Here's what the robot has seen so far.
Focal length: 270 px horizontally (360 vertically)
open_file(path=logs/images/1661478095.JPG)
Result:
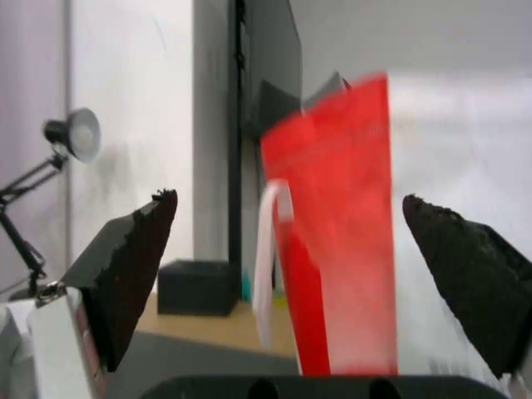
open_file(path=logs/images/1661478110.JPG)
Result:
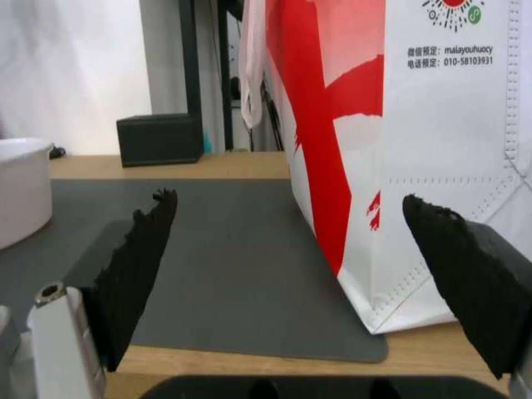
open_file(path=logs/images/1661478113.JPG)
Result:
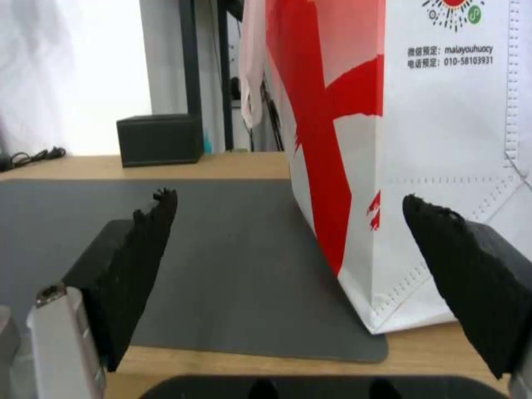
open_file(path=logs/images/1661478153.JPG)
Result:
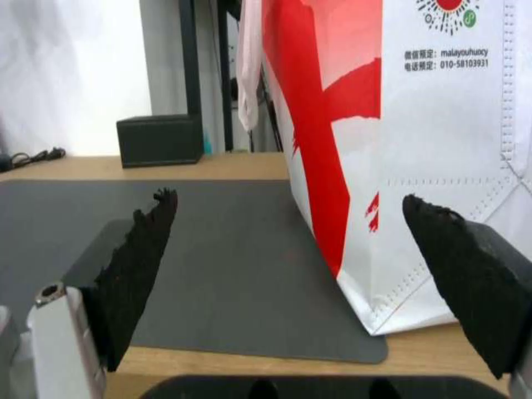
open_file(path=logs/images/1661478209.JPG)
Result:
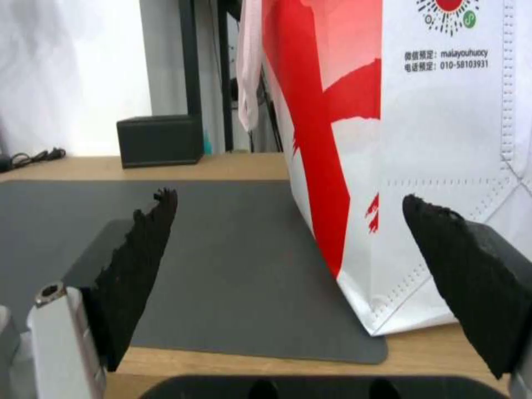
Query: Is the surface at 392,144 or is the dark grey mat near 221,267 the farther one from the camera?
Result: The dark grey mat near 221,267.
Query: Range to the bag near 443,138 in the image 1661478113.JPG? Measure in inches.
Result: 8 inches.
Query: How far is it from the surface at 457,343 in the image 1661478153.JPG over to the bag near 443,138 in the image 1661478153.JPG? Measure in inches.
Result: 5 inches.
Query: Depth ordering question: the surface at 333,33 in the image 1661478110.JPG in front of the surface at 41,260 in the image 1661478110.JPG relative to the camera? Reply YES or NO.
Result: YES.
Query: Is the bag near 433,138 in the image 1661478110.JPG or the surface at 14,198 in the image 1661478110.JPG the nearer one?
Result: The bag near 433,138 in the image 1661478110.JPG.
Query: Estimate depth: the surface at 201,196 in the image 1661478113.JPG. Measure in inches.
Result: 20 inches.
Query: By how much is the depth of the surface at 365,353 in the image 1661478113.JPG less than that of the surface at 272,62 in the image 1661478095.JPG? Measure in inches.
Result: 39 inches.
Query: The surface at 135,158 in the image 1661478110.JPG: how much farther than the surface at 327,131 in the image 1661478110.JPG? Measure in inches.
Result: 20 inches.
